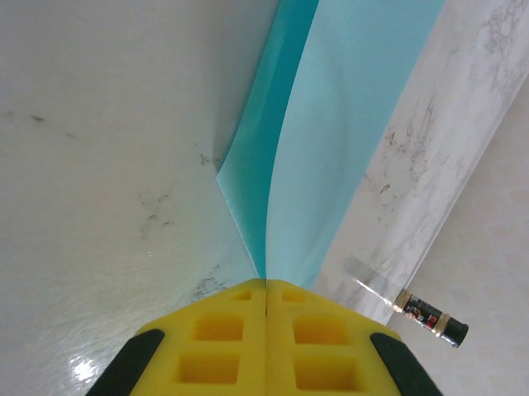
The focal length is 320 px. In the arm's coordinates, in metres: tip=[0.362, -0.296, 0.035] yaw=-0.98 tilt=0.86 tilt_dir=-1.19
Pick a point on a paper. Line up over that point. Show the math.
Paper: at (331, 148)
Where the gripper would land: (217, 258)
Error right in the picture ≈ 0.060 m
Error up in the picture ≈ 0.018 m
Picture right, in the arm's axes = (cos(yaw), sin(yaw)) = (cos(-0.98), sin(-0.98)) = (0.557, -0.830)
Picture up, in the arm's axes = (-sin(yaw), cos(yaw)) = (0.830, 0.557)
Move = error right * picture right + error up * picture up = 0.060 * (0.557, -0.830) + 0.018 * (0.830, 0.557) = (0.048, -0.040) m
New position = tip + move = (0.362, -0.296) + (0.048, -0.040) = (0.410, -0.336) m
Distance to move = sqrt(0.048^2 + (-0.040)^2) = 0.062 m
Already lined up (within 0.02 m)? 0.062 >= 0.02, so no
